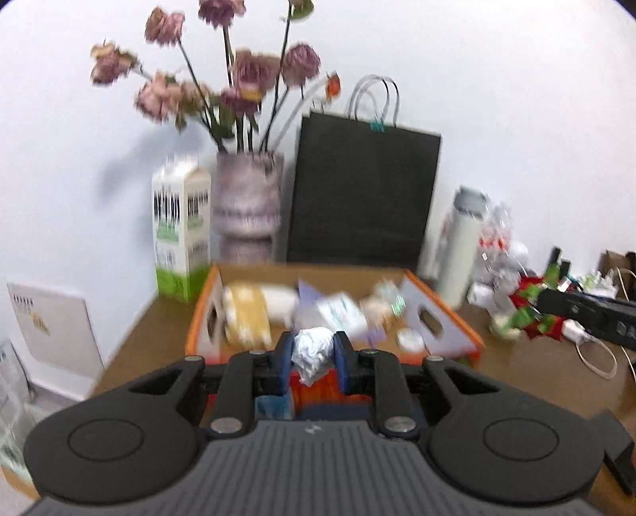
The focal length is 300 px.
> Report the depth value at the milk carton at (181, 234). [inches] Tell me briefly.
Looks like 16.4 inches.
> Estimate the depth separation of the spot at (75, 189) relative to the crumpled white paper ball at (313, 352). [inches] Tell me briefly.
I'd say 16.8 inches.
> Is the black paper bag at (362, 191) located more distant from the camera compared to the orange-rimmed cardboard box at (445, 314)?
Yes.
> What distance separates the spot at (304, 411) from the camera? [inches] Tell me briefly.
It's about 9.9 inches away.
